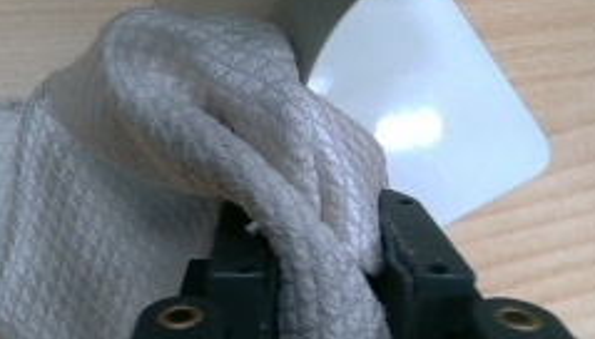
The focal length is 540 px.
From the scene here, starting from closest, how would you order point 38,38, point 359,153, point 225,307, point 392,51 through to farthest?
point 225,307
point 359,153
point 38,38
point 392,51

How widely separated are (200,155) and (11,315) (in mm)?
47

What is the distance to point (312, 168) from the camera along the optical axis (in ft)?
0.294

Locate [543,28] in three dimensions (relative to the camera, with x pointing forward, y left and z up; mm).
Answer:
(180, -79, 45)

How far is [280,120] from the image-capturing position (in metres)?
0.090

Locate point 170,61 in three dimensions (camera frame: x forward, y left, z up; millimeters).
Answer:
(99, 23, 20)

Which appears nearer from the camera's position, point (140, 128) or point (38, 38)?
point (140, 128)

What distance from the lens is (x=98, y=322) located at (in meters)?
0.099

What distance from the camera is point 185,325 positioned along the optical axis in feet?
0.228

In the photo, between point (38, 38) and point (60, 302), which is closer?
point (60, 302)

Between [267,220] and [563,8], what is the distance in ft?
0.487

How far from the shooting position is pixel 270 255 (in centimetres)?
8.5

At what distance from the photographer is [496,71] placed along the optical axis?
0.170 metres

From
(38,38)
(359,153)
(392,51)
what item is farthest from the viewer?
(392,51)

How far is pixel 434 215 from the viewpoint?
147mm

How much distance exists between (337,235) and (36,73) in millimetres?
95

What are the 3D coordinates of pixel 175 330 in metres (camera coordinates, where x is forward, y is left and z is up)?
(0.069, 0.016, -0.021)

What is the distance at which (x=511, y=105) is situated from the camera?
0.166 meters

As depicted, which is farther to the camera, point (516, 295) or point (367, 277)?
point (516, 295)

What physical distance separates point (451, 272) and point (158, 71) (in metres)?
0.062

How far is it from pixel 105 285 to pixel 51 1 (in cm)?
8.6

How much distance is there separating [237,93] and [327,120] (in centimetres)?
1.6

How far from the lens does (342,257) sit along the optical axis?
0.084m
